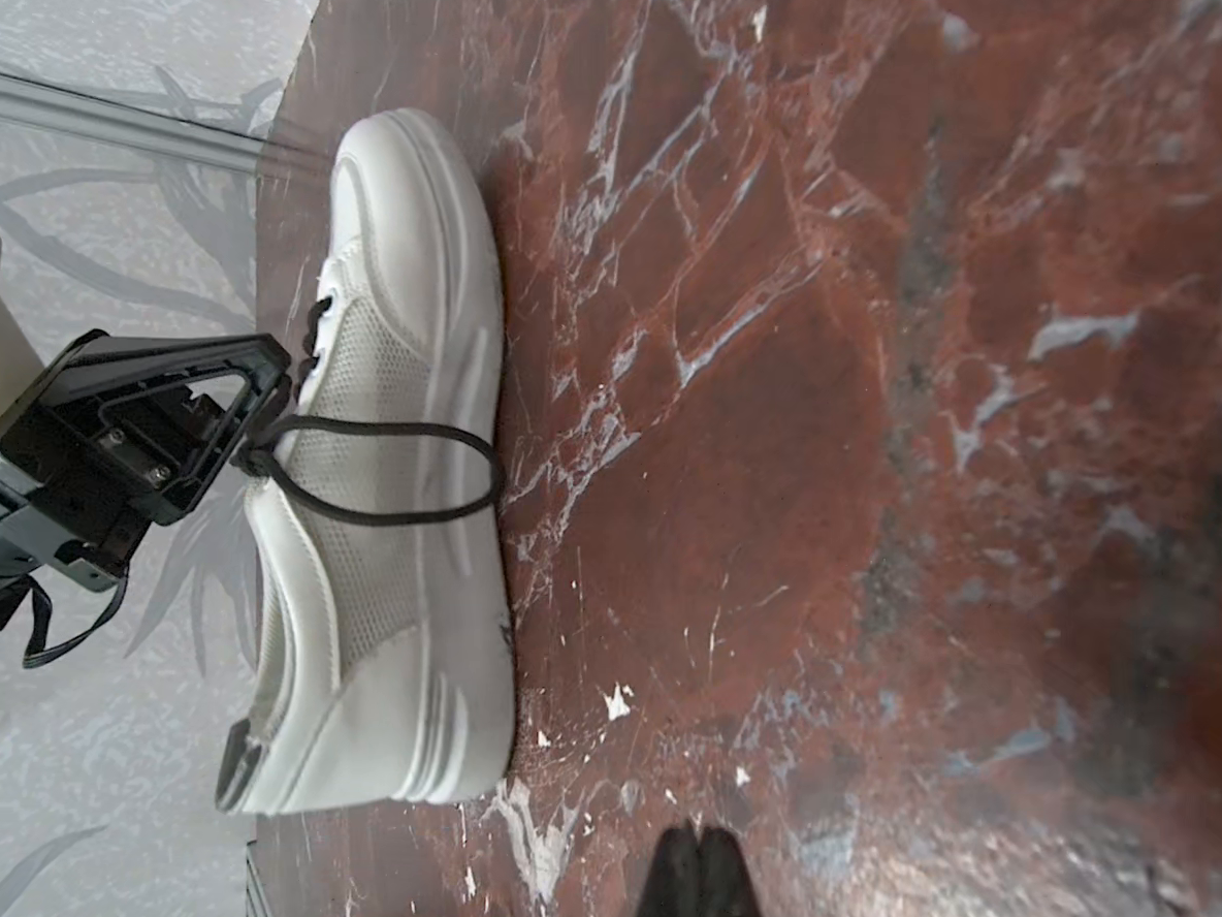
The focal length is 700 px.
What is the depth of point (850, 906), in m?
0.136
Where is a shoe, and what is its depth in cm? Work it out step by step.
Location: (379, 716)
Edges: (362, 803), (412, 111)
Size in pixels = sqrt((412 - 362)**2 + (803 - 111)**2) = 694 px
Physical size ~ 22.6 cm
Distance = focal length * physical size / size in pixels = 700 * 22.6 / 694 = 22.8 cm
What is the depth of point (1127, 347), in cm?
9.9
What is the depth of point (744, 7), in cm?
16.0
